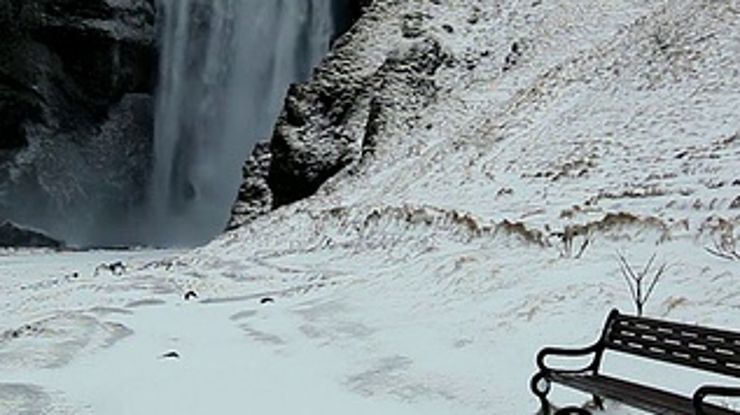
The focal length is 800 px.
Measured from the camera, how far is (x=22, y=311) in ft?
37.1

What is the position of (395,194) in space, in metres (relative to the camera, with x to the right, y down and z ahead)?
(0.53, -0.30, 17.93)

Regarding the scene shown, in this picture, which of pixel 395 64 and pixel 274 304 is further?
pixel 395 64

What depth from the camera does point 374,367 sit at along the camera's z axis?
7119 millimetres

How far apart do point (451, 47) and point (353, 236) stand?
38.0ft

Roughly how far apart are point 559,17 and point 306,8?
70.9 ft

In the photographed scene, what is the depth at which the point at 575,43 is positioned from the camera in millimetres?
23141

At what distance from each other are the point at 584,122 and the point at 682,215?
6813 mm

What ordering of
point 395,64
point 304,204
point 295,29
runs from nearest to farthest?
point 304,204 < point 395,64 < point 295,29

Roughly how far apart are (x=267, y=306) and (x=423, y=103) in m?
13.6

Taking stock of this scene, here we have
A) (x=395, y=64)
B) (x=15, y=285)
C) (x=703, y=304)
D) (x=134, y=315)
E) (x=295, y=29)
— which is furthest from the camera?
(x=295, y=29)

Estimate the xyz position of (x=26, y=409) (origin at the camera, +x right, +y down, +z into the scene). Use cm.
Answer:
(-247, 145, 560)

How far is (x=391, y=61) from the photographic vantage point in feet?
81.7

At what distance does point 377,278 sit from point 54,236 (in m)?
35.4

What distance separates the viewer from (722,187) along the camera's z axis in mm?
11812

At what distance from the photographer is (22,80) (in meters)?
44.2

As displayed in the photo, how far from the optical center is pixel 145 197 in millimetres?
47934

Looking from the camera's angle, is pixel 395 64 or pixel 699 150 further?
pixel 395 64

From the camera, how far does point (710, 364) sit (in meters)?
4.60

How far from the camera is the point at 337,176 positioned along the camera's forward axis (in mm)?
22666

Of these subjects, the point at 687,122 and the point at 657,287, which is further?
the point at 687,122

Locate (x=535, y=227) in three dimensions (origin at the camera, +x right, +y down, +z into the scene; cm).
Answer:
(242, 28, 1227)

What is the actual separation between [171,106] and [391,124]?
28.5 meters
